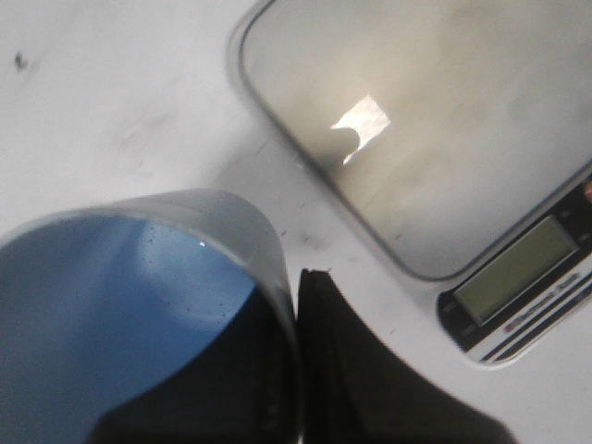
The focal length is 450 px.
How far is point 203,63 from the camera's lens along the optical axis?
23.0cm

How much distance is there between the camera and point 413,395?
2.63 inches

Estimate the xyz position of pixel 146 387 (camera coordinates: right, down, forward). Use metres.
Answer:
(-0.049, 0.061, 0.149)

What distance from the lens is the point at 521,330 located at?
215 millimetres

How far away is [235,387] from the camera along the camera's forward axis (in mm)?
67

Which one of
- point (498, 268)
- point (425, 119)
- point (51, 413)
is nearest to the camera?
point (51, 413)

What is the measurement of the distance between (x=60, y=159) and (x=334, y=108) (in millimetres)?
149

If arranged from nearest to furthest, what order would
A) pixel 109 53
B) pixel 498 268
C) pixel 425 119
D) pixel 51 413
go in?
pixel 51 413
pixel 425 119
pixel 498 268
pixel 109 53

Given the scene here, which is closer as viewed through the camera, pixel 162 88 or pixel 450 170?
pixel 450 170

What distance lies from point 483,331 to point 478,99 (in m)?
0.108

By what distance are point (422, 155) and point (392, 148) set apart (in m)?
0.013

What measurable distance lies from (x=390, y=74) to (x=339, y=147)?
36 millimetres

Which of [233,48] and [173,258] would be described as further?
[233,48]

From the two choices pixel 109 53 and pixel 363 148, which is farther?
pixel 109 53

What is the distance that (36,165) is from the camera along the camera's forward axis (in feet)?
0.788

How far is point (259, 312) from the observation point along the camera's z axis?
0.100 metres

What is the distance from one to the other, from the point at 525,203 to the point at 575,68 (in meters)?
0.057

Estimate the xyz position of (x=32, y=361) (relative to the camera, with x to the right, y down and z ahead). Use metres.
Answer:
(-0.076, 0.046, 0.132)

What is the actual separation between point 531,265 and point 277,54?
0.491 feet

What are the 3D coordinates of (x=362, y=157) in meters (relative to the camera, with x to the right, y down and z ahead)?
(0.028, -0.019, 0.193)

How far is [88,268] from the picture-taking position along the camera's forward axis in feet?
0.534

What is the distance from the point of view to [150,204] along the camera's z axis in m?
0.207

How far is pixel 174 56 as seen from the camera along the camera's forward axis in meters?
0.231
